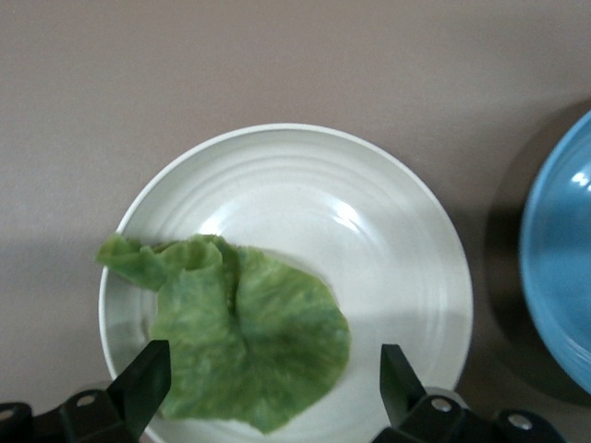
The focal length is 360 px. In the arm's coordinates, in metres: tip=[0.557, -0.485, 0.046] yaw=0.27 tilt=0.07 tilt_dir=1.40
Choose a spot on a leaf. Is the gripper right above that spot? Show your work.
Leaf: pixel (245, 332)
Where the gripper would land: (278, 336)
Gap right in the picture ≈ -0.018 m
Gap up in the picture ≈ 0.003 m
Picture right, in the arm's axes = (cos(yaw), sin(yaw)) = (cos(0.27), sin(0.27)) = (0.964, 0.267)
Picture up, in the arm's axes = (-sin(yaw), cos(yaw)) = (-0.267, 0.964)
Move = gap right * picture right + gap up * picture up = -0.018 * (0.964, 0.267) + 0.003 * (-0.267, 0.964) = (-0.018, -0.002) m
Target = tip + move = (0.557, -0.485) + (-0.018, -0.002) = (0.539, -0.487) m
Length of the move = sqrt((-0.018)^2 + (-0.002)^2) = 0.018 m
Lined up (within 0.02 m)? 0.018 < 0.02, so yes
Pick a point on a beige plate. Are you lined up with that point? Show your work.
Beige plate: pixel (369, 231)
Where the gripper would land: (278, 336)
Gap right in the picture ≈ 0.054 m
Gap up in the picture ≈ 0.058 m
Picture right, in the arm's axes = (cos(yaw), sin(yaw)) = (cos(0.27), sin(0.27)) = (0.964, 0.267)
Picture up, in the arm's axes = (-sin(yaw), cos(yaw)) = (-0.267, 0.964)
Move = gap right * picture right + gap up * picture up = 0.054 * (0.964, 0.267) + 0.058 * (-0.267, 0.964) = (0.037, 0.070) m
Target = tip + move = (0.557, -0.485) + (0.037, 0.070) = (0.594, -0.415) m
Length of the move = sqrt(0.037^2 + 0.070^2) = 0.079 m
Lined up (within 0.02 m)? 0.079 >= 0.02, so no
